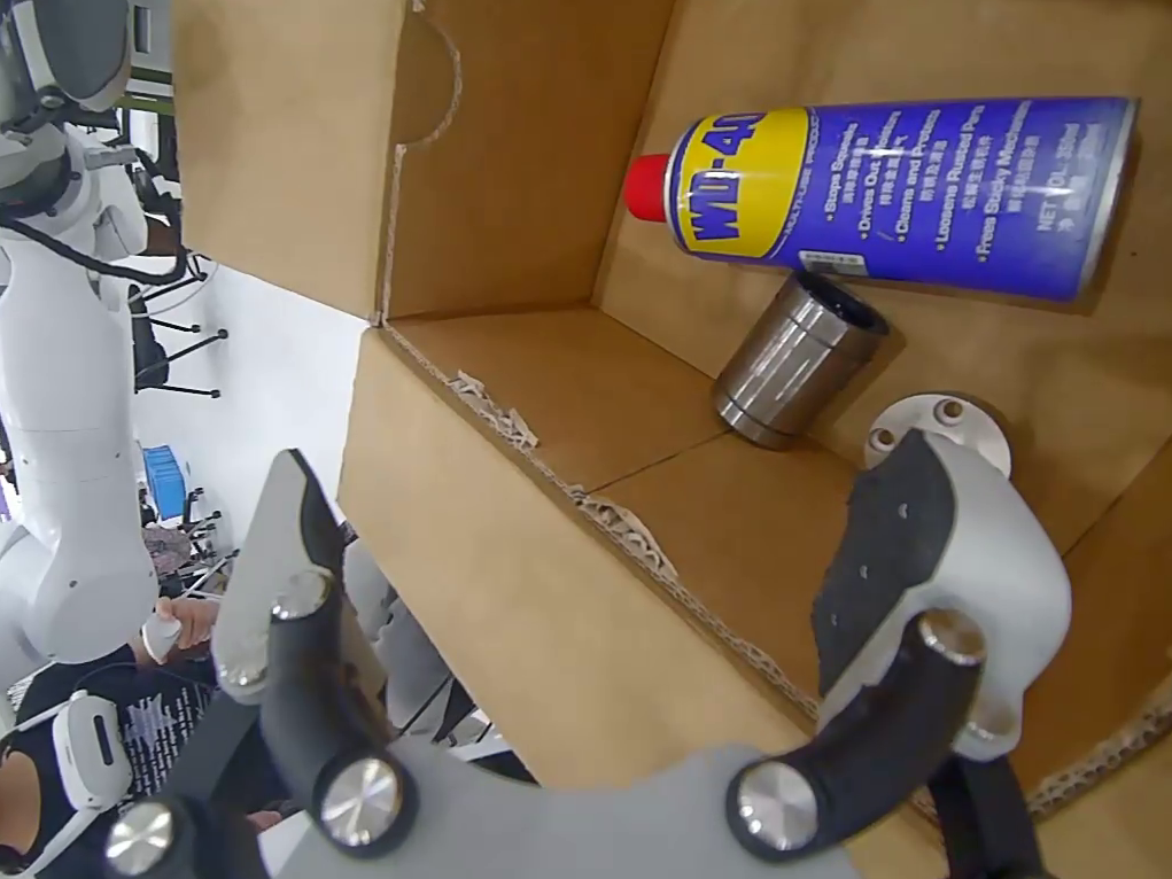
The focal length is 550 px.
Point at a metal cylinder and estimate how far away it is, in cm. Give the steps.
Position in the image: (798, 358)
Endpoints: (751, 331), (836, 393)
Apparent span = sqrt((836 - 751)^2 + (393 - 331)^2) = 105 px
Real span ≈ 4.8 cm
Distance = focal length * real span / apparent span = 550 * 4.8 / 105 = 25.1 cm
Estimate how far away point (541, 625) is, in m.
0.211
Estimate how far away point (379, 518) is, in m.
0.287
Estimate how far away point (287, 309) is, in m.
2.280
